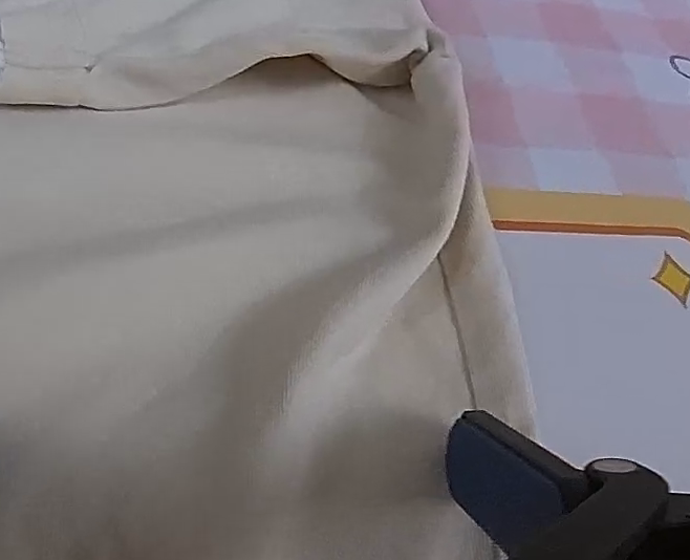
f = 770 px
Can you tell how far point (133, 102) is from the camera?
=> ~20.5 cm
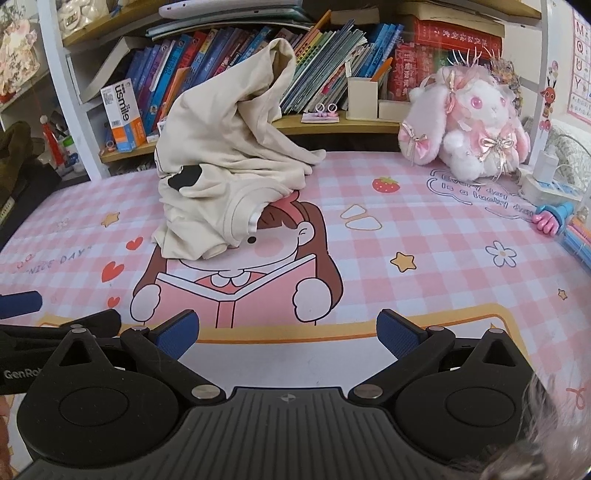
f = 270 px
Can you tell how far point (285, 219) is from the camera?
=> ~30.7 cm
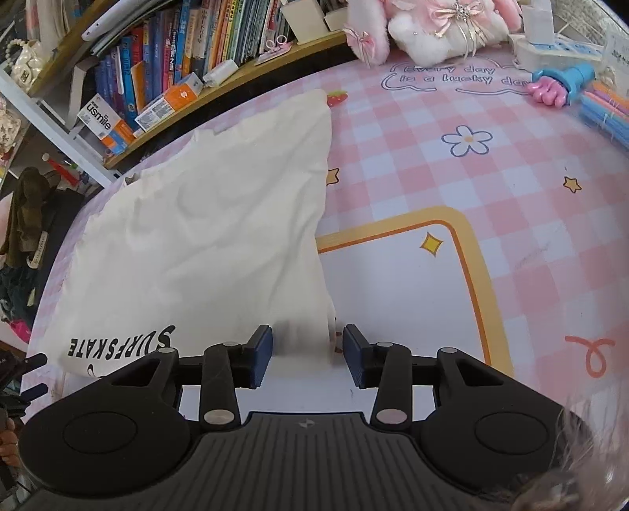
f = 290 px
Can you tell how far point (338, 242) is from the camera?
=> ~20.5 cm
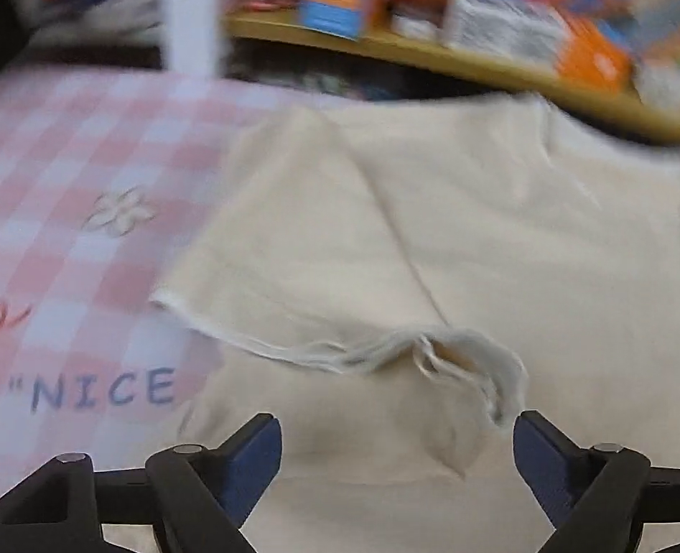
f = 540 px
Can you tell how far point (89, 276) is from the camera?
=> ~23.3 cm
